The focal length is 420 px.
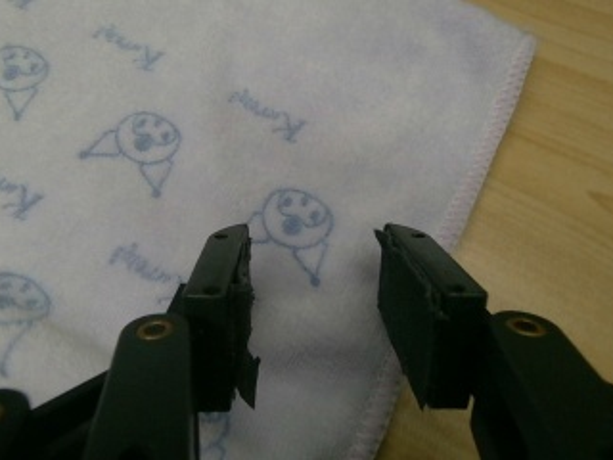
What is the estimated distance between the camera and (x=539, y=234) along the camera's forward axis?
12.7 centimetres

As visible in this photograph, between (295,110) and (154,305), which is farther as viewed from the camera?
(295,110)

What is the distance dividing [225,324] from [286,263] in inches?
1.91

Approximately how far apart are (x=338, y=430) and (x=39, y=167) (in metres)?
0.112

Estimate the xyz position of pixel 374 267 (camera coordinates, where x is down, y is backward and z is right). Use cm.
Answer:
(0.9, -10.3, 1.6)

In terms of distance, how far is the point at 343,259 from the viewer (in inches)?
4.12

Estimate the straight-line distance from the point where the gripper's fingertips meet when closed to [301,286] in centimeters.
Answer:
0.9

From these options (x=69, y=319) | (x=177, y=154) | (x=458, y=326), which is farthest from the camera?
(x=177, y=154)

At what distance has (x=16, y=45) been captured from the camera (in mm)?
142

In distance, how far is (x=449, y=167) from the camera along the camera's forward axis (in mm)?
133

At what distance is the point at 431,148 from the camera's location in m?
0.135

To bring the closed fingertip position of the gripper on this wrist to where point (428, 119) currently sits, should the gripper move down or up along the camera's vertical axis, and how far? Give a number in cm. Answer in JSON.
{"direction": "up", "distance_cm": 4.3}

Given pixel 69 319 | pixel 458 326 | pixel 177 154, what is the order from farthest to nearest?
pixel 177 154
pixel 69 319
pixel 458 326

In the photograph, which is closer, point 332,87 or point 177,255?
point 177,255

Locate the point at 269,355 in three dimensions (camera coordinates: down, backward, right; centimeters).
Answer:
(3.0, -9.9, -0.9)

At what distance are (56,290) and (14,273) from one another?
0.043 ft

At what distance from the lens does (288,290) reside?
11.4 centimetres

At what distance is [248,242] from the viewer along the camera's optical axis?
93mm

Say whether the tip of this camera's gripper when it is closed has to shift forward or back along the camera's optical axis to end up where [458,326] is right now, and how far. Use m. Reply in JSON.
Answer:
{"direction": "back", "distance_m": 0.044}

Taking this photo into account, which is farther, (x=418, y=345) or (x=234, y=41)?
(x=234, y=41)

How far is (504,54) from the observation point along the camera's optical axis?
0.151m

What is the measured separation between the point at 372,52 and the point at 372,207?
0.064 metres

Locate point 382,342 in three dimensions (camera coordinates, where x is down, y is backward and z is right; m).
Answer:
(0.026, -0.096, 0.017)

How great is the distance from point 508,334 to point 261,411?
5.9 cm

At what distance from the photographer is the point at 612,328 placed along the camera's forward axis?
0.118 metres

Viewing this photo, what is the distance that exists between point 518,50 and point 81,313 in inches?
6.46

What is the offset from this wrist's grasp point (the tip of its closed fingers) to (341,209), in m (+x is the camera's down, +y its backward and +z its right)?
(-0.012, -0.009, 0.008)
